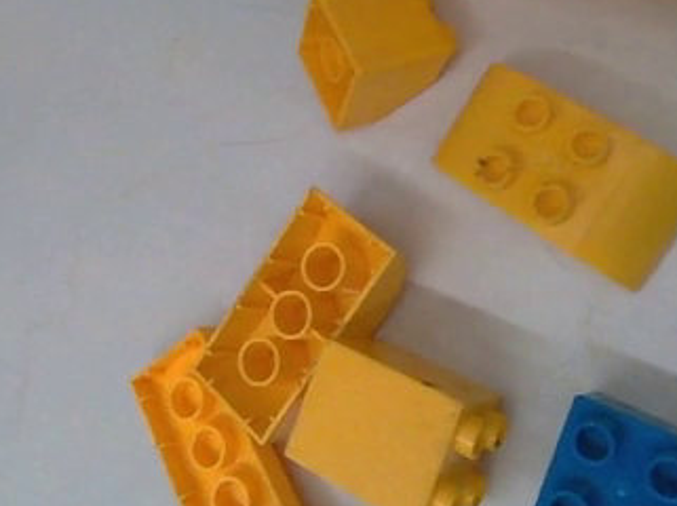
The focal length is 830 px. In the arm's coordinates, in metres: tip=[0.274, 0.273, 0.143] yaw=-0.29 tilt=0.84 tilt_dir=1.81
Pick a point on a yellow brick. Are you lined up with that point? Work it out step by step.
Yellow brick: pixel (559, 167)
Spot straight below the gripper: (550, 420)
Error right in the image: about 0.006 m
Error up in the image: about 0.058 m
Image right, in the arm's axes = (cos(yaw), sin(yaw)) = (cos(-0.29), sin(-0.29)) = (0.958, -0.286)
Image up, in the arm's axes = (-sin(yaw), cos(yaw)) = (0.286, 0.958)
Move = error right * image right + error up * image up = 0.006 * (0.958, -0.286) + 0.058 * (0.286, 0.958) = (0.022, 0.054) m
Target = tip + move = (0.274, 0.273) + (0.022, 0.054) = (0.296, 0.327) m
Distance to move = sqrt(0.022^2 + 0.054^2) = 0.058 m
Lined up (within 0.02 m)? 0.058 >= 0.02, so no
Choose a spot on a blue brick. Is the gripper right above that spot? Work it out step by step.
Blue brick: pixel (629, 483)
Spot straight below the gripper: (550, 420)
Error right in the image: about 0.016 m
Error up in the image: about -0.013 m
Image right, in the arm's axes = (cos(yaw), sin(yaw)) = (cos(-0.29), sin(-0.29)) = (0.958, -0.286)
Image up, in the arm's axes = (-sin(yaw), cos(yaw)) = (0.286, 0.958)
Move = error right * image right + error up * image up = 0.016 * (0.958, -0.286) + (-0.013) * (0.286, 0.958) = (0.012, -0.017) m
Target = tip + move = (0.274, 0.273) + (0.012, -0.017) = (0.286, 0.256) m
Distance to move = sqrt(0.012^2 + (-0.017)^2) = 0.021 m
Lined up (within 0.02 m)? 0.021 >= 0.02, so no
